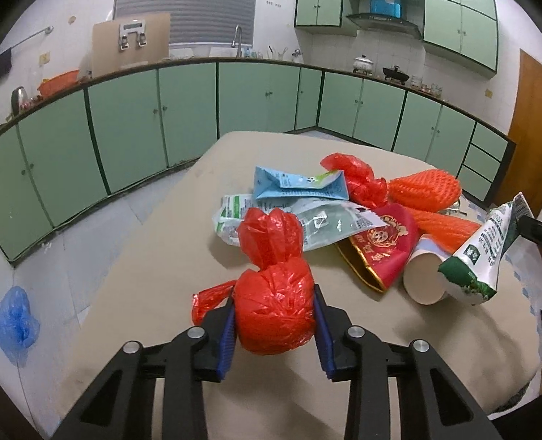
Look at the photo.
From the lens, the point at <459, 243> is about 15.6 cm away.
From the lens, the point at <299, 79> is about 181.4 cm away.
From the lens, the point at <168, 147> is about 128.2 cm away.
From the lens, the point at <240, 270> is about 19.2 cm away.
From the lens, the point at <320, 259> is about 20.6 cm away.
